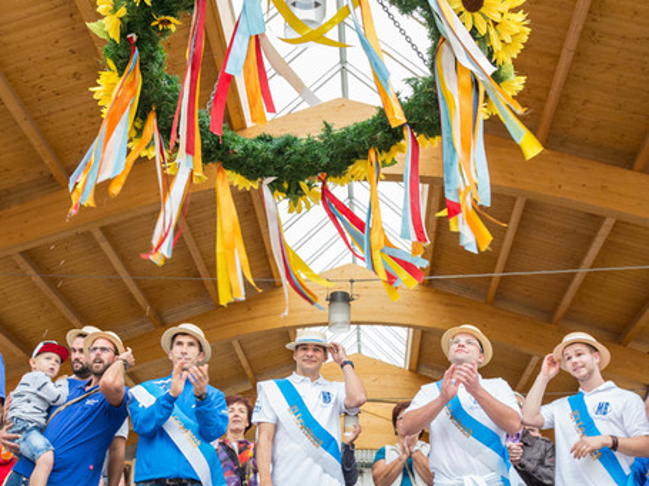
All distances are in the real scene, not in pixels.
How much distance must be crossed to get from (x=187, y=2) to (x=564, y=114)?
5615 millimetres

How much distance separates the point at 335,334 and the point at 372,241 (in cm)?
579

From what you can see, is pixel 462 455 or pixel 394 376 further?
pixel 394 376

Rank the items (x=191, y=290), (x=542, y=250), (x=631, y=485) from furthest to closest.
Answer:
(x=191, y=290)
(x=542, y=250)
(x=631, y=485)

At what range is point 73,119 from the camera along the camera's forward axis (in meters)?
8.78

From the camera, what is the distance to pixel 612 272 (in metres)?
11.1

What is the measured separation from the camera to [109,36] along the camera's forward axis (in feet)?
12.9

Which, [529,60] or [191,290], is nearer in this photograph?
[529,60]

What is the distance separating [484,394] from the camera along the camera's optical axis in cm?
335

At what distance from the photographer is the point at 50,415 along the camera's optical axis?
157 inches

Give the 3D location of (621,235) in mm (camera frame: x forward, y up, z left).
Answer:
(10232, 82, -3475)

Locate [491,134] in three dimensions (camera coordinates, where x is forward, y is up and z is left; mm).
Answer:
(9237, 1137, -1755)

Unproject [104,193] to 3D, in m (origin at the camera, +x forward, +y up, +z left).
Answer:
(9.67, 0.54, 2.40)

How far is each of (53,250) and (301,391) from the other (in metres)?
7.80

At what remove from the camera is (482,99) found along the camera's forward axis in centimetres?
391

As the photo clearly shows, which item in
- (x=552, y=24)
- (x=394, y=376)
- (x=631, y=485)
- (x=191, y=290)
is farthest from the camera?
(x=394, y=376)

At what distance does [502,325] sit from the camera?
12843 millimetres

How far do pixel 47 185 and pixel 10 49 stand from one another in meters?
2.18

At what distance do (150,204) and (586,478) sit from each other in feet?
22.5

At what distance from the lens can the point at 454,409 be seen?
355 centimetres

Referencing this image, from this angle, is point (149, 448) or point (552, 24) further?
point (552, 24)

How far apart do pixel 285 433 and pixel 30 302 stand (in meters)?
9.00

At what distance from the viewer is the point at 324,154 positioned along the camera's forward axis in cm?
430
